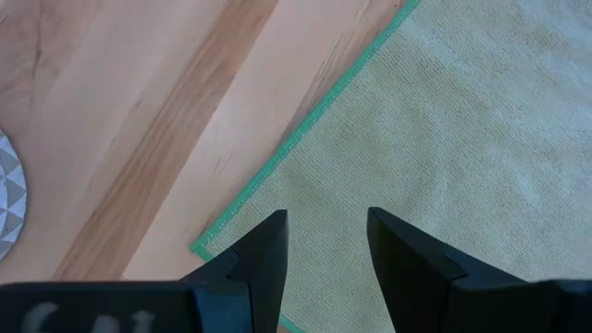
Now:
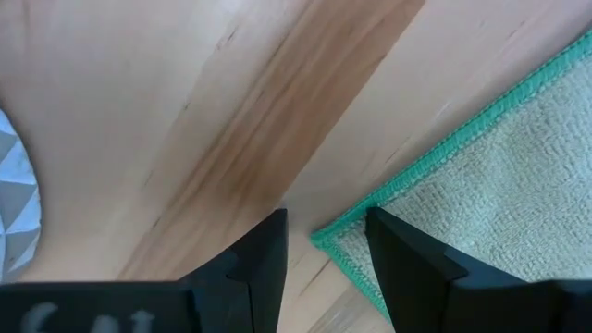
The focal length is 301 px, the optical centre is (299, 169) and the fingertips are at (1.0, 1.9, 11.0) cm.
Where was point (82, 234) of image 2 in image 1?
[48, 226]
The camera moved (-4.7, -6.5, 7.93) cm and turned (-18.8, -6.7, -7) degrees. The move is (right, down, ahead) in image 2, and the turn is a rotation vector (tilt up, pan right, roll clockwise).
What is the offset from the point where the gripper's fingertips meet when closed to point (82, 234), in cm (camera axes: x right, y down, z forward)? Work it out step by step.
Match in image 1: (48, 226)
Lens distortion: small
Corrected for the turn = (48, 226) rotated by (18.8, 6.7, 7) degrees = (102, 99)
Disparity in y = 99 - 234 = -135 px
Pixels from centre = 99 - 169 = -70 px
Depth = (focal length × move down - pixels from centre × move ahead) / disparity = (301 × (-6.5) - (-70) × 7.93) / (-135) = (-1956.5 - (-555.1)) / (-135) = -1401.4 / (-135) = 10.4 cm
Right of the camera = (x - centre x) × depth / focal length = (82 - 299) × 10.4 / 301 = -7.5 cm
Down from the camera = (y - centre y) × depth / focal length = (234 - 169) × 10.4 / 301 = 2.2 cm
From the fingertips = (right, down, depth) - fingertips = (-7.5, 2.2, 10.4) - (1.0, 1.9, 11.0) = (-8.5, 0.3, -0.6) cm
If I closed now, would that point be between the fingertips? no
